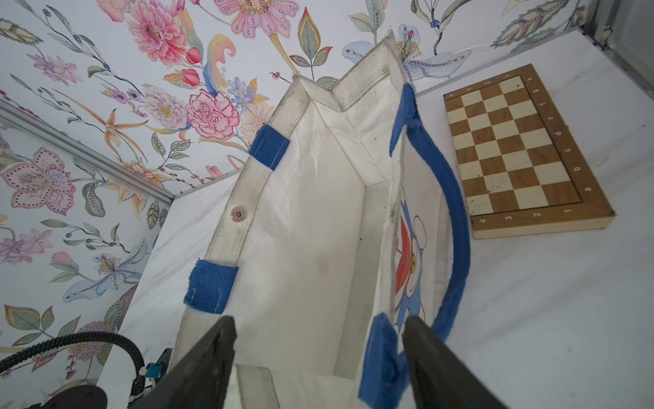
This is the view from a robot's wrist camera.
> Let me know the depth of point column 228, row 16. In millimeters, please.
422
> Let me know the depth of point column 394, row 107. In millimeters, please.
252
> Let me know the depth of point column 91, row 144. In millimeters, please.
692
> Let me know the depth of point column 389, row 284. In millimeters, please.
131
